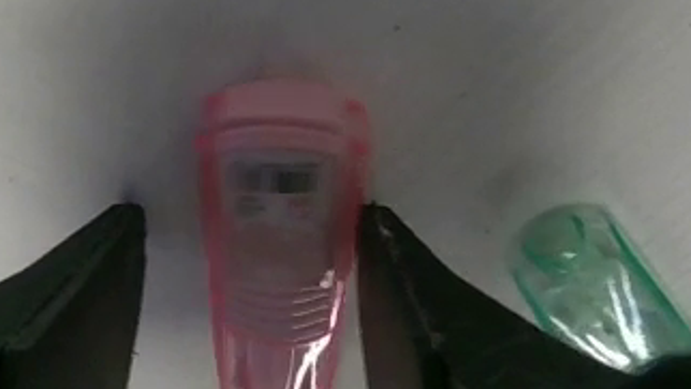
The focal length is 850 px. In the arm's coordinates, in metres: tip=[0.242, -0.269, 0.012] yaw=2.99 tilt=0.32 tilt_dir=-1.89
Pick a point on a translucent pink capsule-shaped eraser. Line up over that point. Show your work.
Translucent pink capsule-shaped eraser: at (282, 140)
Where the gripper would land: (247, 221)
Gap right in the image ≈ 0.006 m
Gap up in the image ≈ 0.021 m
Image right, in the arm's axes = (cos(yaw), sin(yaw)) = (cos(2.99), sin(2.99)) = (-0.989, 0.151)
Image up, in the arm's axes = (-sin(yaw), cos(yaw)) = (-0.151, -0.989)
Move = gap right · image right + gap up · image up = 0.006 · (-0.989, 0.151) + 0.021 · (-0.151, -0.989) = (-0.009, -0.020) m
New position = tip + move = (0.242, -0.269) + (-0.009, -0.020) = (0.233, -0.289) m
Length of the move = √((-0.009)² + (-0.020)²) = 0.022 m
Already lined up (within 0.02 m)? 0.022 ≥ 0.02, so no
